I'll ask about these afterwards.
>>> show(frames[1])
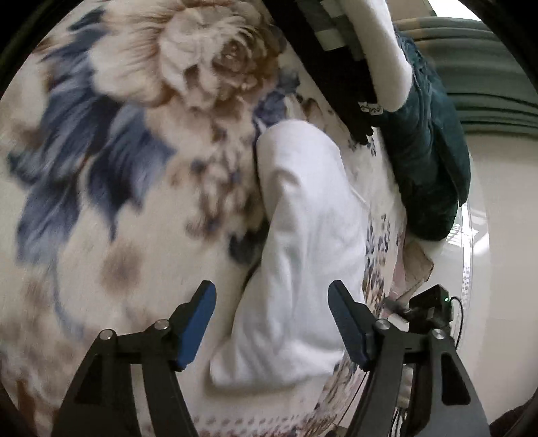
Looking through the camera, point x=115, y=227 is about 0.090 meters away.
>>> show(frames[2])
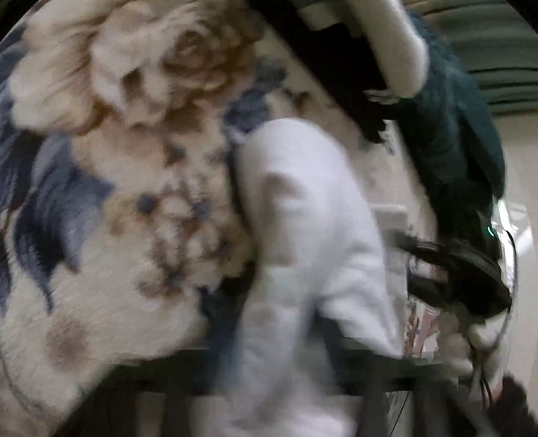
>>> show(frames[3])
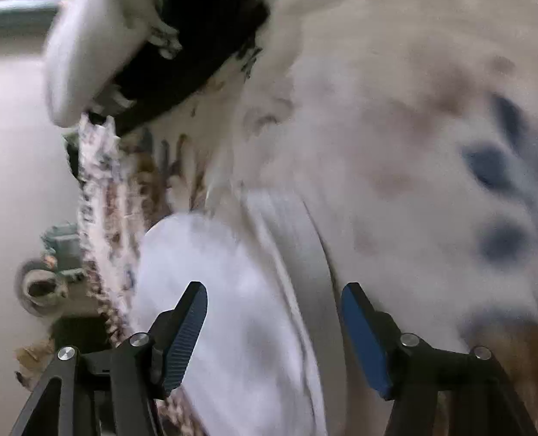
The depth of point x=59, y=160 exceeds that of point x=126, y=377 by 1.639 meters.
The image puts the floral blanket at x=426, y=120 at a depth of 0.104 meters.
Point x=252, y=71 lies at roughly 0.181 meters from the camera.
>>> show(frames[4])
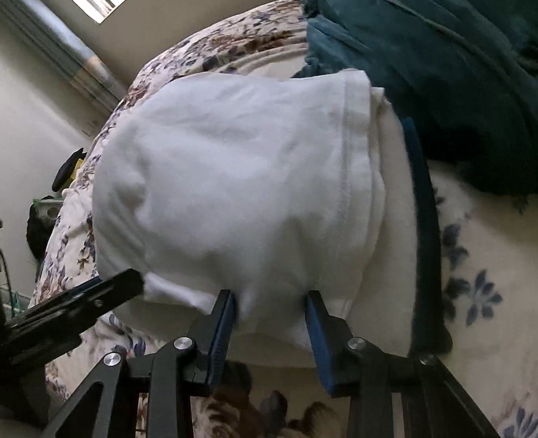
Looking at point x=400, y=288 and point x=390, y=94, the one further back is point x=390, y=94.
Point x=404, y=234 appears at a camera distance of 0.150 meters.
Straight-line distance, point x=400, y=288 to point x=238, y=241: 0.112 meters.
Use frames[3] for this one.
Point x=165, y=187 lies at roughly 0.302 meters from the camera.
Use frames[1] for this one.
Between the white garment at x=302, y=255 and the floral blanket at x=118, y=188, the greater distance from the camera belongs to the white garment.
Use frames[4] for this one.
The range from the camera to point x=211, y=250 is 0.133 meters.
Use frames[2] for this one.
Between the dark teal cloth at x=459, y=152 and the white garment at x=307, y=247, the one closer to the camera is the white garment.
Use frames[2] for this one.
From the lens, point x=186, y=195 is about 0.124 meters away.
